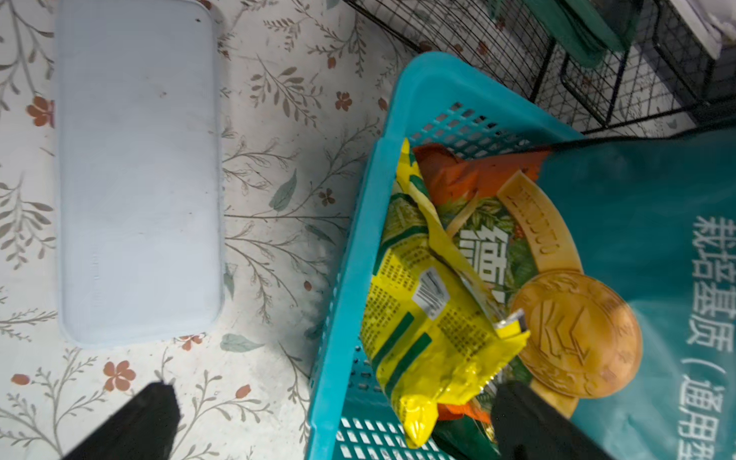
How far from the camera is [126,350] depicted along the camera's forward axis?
0.211 m

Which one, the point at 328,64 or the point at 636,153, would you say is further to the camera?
the point at 328,64

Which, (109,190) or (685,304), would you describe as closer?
(685,304)

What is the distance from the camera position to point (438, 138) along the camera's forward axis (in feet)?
0.856

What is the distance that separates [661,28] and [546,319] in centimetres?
19.3

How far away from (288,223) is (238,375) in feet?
0.365

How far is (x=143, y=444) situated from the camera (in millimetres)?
78

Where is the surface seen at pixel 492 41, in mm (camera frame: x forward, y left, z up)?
(363, -130, 189)

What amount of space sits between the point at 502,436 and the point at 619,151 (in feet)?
0.493

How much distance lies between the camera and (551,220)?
18.2 centimetres

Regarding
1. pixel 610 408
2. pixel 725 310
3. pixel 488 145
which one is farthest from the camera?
pixel 488 145

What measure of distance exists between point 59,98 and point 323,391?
8.28 inches

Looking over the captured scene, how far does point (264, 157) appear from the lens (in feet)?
0.828

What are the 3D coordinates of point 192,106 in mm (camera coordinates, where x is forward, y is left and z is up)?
(200, 113, 74)

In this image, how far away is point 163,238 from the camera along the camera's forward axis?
0.194 m

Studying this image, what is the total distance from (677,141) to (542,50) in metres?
0.278

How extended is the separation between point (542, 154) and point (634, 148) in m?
0.040

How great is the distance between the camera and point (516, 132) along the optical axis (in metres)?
0.243

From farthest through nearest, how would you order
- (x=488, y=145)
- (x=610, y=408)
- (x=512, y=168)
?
(x=488, y=145)
(x=512, y=168)
(x=610, y=408)

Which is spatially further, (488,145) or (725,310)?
(488,145)

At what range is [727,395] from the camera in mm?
147

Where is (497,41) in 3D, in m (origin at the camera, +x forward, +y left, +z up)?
(0.366, -0.136, 0.190)

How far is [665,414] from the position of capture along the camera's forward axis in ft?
0.511
